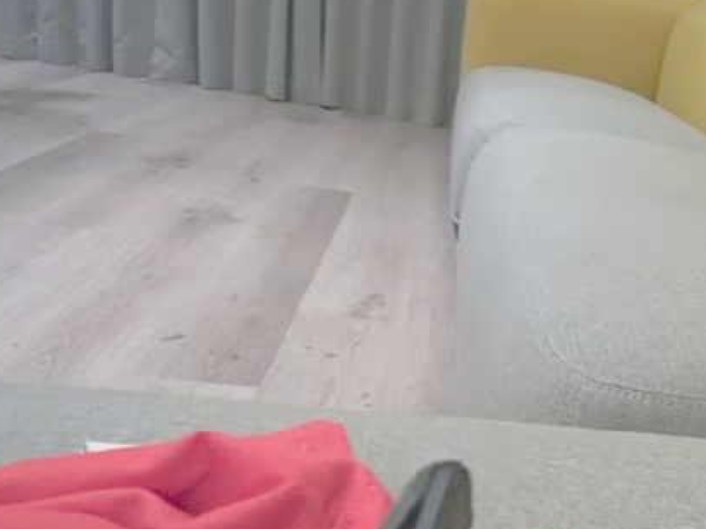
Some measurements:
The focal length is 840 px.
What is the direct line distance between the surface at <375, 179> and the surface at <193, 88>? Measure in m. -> 1.30 metres
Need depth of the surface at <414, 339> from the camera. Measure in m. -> 1.47 metres
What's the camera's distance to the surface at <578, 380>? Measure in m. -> 0.57 metres
